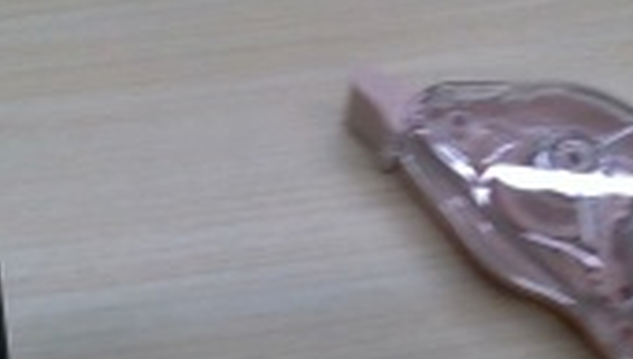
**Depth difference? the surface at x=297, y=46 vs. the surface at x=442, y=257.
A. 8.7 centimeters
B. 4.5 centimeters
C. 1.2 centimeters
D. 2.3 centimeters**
D

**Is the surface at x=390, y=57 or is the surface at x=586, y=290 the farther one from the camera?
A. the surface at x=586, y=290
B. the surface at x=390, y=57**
B

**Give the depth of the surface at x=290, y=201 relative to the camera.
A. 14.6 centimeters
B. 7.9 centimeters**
A

